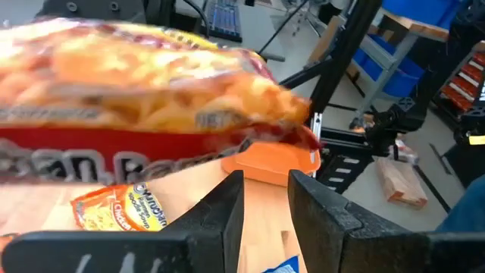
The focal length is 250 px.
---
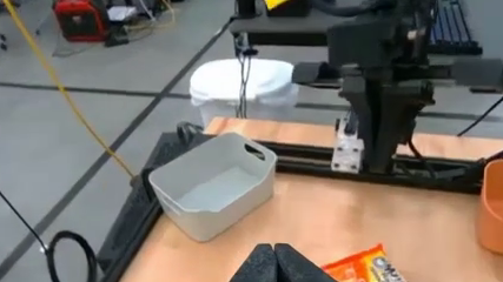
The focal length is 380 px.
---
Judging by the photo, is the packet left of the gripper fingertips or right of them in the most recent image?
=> right
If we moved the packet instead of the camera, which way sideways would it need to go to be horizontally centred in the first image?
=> right
